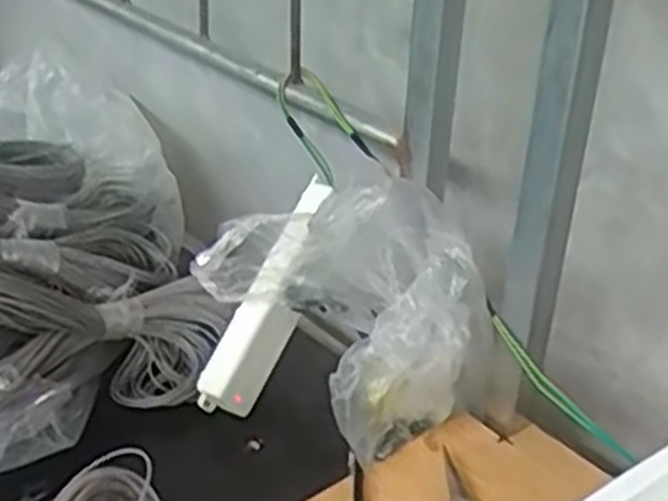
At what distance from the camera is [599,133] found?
621mm

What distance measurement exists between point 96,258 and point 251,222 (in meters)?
0.146

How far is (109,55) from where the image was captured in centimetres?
111.0

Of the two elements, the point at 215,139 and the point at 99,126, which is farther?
the point at 215,139

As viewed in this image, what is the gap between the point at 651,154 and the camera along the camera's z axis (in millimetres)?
600

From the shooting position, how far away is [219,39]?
852 millimetres

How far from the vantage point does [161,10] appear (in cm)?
95.5

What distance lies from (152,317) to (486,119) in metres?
0.308

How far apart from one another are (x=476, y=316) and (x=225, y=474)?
22.8 centimetres

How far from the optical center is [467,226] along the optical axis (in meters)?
0.735

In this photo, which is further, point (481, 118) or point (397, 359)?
point (481, 118)

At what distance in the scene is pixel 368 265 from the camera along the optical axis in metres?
0.618

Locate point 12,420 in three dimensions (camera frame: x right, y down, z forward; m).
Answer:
(-0.235, 0.124, 0.667)

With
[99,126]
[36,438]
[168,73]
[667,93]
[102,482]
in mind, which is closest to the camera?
[102,482]

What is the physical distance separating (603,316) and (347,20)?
1.047 feet

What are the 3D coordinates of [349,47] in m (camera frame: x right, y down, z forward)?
(0.014, -0.173, 0.784)

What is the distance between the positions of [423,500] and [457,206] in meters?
0.242

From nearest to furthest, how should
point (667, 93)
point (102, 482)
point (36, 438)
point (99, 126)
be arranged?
1. point (102, 482)
2. point (667, 93)
3. point (36, 438)
4. point (99, 126)

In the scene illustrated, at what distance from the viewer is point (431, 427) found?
2.114 ft

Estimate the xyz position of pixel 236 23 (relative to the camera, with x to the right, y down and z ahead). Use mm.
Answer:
(-91, -213, 864)

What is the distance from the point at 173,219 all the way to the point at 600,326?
17.56 inches

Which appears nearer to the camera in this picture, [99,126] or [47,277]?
[47,277]

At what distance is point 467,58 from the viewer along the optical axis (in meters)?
0.673
